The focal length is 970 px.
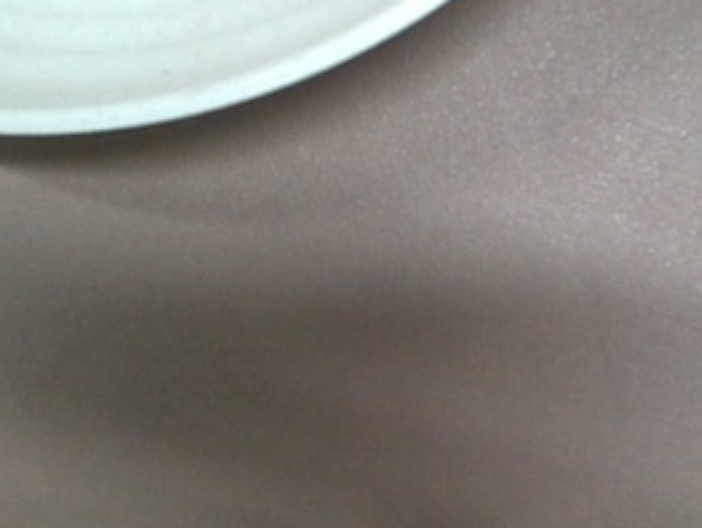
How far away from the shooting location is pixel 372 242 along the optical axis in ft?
0.520

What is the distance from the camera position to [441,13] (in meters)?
0.156

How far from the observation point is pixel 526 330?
0.507 ft

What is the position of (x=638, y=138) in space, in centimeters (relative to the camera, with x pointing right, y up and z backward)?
(4.6, 2.0, -15.2)

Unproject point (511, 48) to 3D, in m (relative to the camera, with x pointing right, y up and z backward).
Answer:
(0.026, 0.035, -0.155)

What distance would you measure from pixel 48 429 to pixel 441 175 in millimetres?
77

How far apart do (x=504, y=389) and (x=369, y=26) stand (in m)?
0.062

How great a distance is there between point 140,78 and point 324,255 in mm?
39

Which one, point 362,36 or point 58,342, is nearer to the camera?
point 362,36

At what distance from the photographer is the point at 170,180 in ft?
0.536

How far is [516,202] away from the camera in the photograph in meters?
0.155

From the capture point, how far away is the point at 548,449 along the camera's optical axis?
0.154m

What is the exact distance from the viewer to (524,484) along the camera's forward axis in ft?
0.508

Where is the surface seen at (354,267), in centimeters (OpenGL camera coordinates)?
(0.1, -0.1, -15.9)

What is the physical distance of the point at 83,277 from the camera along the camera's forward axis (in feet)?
0.544

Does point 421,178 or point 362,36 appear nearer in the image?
point 362,36

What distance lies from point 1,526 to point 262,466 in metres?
0.045

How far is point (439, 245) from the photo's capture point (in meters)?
0.157

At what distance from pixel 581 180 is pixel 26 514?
10.7 centimetres

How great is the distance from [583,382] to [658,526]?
27mm

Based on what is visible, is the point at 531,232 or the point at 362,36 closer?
the point at 362,36
